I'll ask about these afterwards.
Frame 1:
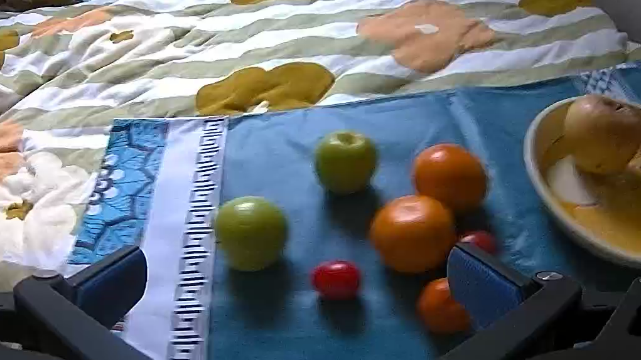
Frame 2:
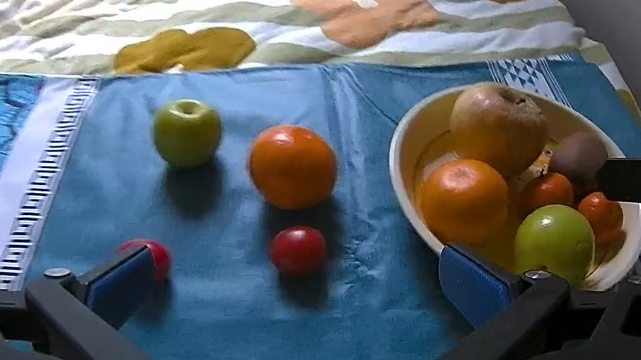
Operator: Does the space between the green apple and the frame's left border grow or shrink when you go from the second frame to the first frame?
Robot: Grow
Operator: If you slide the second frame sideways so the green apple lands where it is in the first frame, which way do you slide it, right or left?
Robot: Right
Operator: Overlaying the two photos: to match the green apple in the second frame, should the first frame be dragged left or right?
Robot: Left
